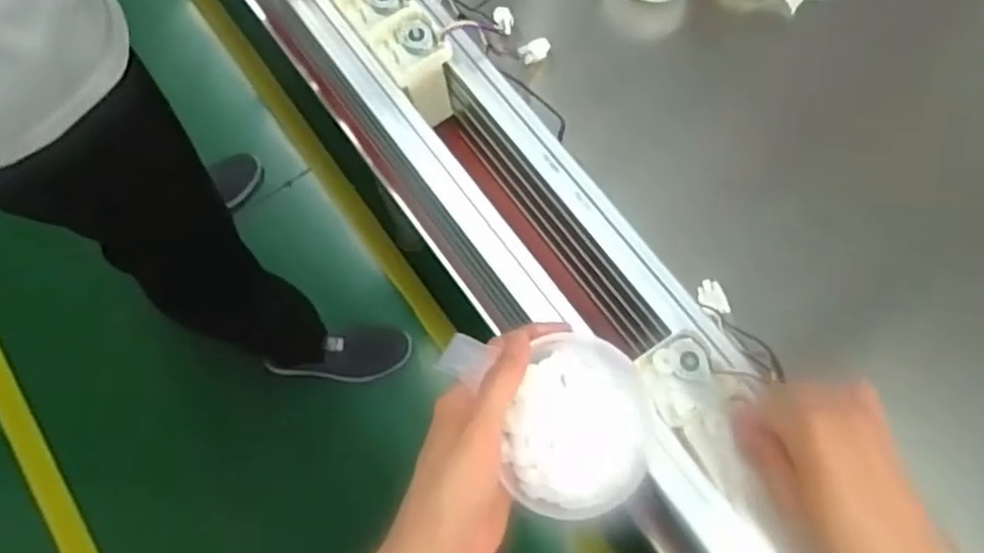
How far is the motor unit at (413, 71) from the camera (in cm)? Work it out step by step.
Opposite edges: (381, 22), (451, 115)
True span: about 10.2 cm
Apparent span = sqrt((451 - 381)^2 + (115 - 22)^2) = 116 px
Focal length: about 690 px
Depth = focal length * true span / apparent span = 690 * 10.2 / 116 = 60.7 cm
